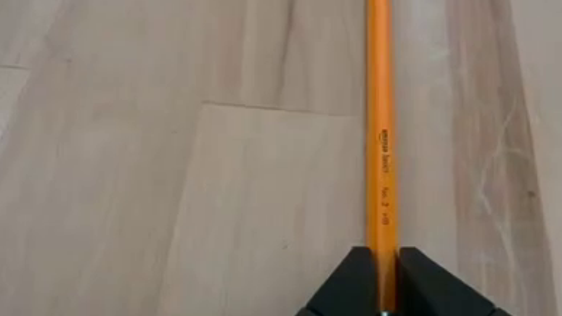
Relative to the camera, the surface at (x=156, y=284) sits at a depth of 0.087 m.
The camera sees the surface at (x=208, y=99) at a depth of 0.110 m.
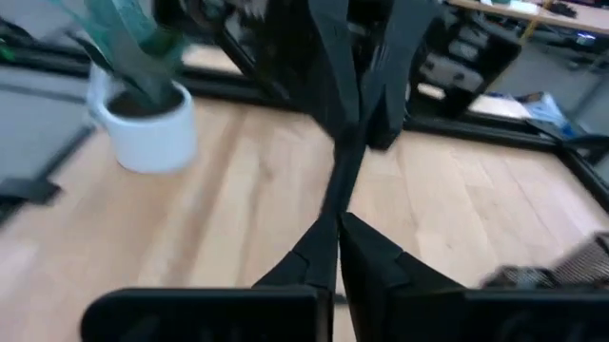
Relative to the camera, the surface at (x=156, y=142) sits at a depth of 0.338 m.
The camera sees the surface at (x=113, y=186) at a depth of 0.344 m.
